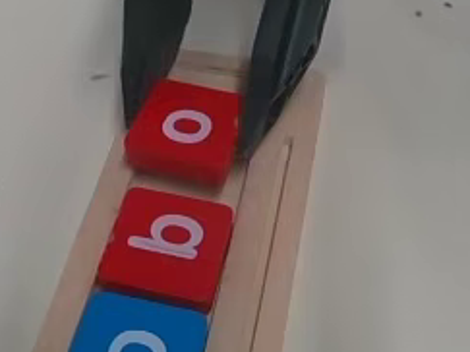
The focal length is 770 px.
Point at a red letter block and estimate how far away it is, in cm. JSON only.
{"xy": [167, 246], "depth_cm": 20.1}
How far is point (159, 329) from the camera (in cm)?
18.5
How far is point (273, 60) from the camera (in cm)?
22.2
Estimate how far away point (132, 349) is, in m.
0.182
